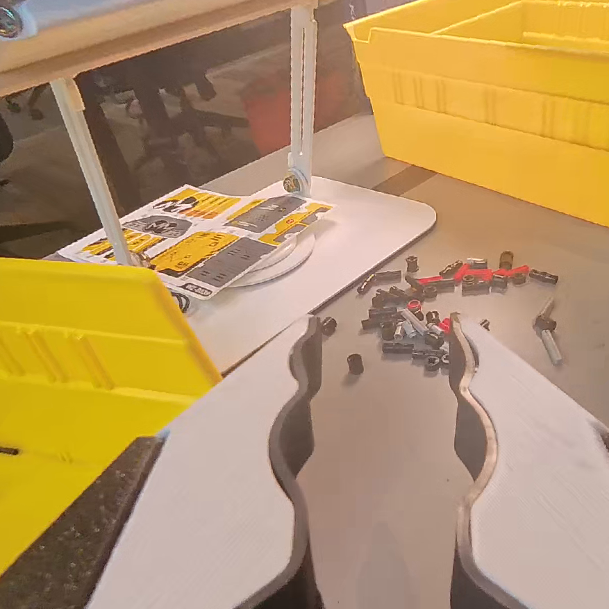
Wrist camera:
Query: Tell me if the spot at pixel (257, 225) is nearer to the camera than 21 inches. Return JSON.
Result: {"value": true}
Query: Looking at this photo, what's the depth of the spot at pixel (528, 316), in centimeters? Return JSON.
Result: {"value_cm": 28.8}
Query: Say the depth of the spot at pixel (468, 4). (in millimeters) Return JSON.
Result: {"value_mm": 509}
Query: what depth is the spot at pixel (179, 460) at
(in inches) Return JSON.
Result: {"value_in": 3.6}
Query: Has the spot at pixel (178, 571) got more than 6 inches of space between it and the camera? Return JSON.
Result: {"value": false}
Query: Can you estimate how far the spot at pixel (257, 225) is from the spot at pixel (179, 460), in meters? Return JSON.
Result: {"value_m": 0.336}
